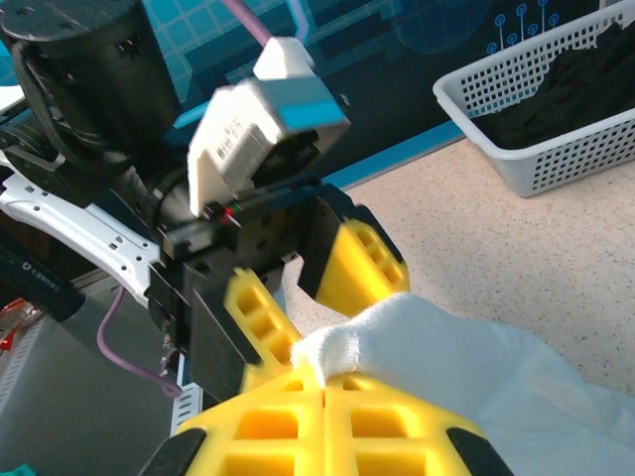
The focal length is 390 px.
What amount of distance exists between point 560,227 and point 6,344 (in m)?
0.949

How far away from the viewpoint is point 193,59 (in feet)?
1.952

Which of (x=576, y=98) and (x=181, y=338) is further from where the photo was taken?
(x=576, y=98)

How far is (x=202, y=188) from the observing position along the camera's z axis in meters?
0.169

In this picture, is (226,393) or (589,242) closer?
(226,393)

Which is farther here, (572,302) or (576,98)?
(576,98)

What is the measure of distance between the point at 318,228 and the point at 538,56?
0.587 metres

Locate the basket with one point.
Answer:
(536,159)

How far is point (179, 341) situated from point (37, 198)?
34.0cm

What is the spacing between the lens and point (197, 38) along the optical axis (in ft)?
1.900

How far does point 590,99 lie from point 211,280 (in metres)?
0.514

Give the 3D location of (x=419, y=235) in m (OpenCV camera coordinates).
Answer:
(0.141, -0.009, 0.547)

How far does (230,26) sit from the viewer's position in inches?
22.71

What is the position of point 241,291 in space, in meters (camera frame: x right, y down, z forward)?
(-0.030, 0.019, 0.149)

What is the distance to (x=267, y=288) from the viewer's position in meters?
0.213

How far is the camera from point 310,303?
0.535 m

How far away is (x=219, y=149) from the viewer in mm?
152

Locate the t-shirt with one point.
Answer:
(466, 357)

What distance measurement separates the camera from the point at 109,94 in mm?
169
